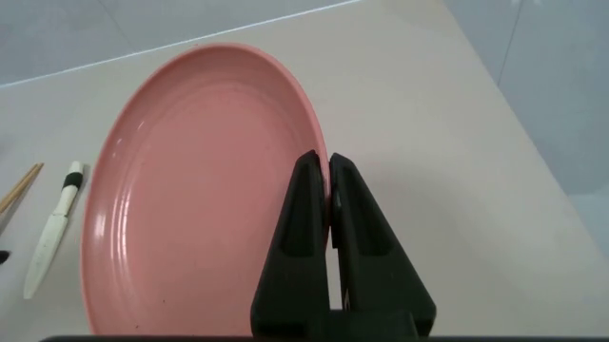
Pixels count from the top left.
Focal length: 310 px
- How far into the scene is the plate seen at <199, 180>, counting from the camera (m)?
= 0.167
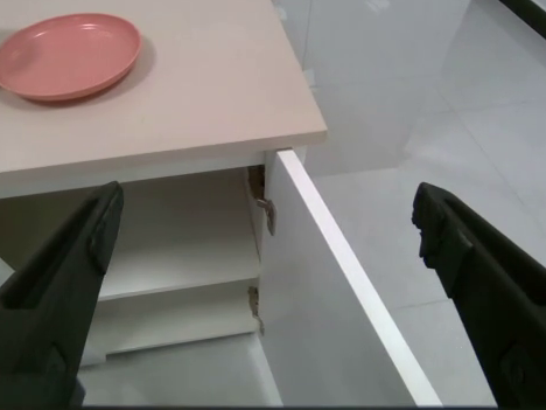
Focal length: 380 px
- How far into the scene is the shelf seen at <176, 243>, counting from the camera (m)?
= 0.691
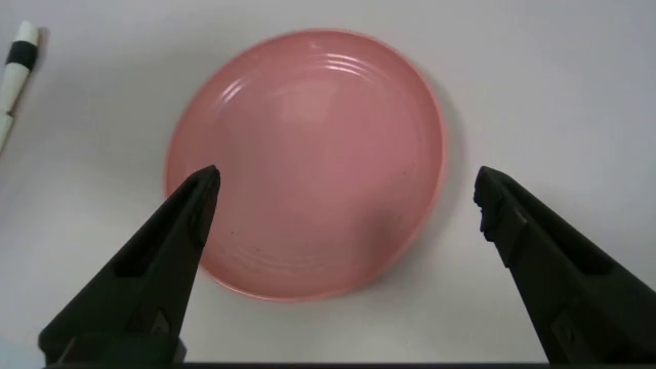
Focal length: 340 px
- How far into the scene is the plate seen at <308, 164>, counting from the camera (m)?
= 0.209
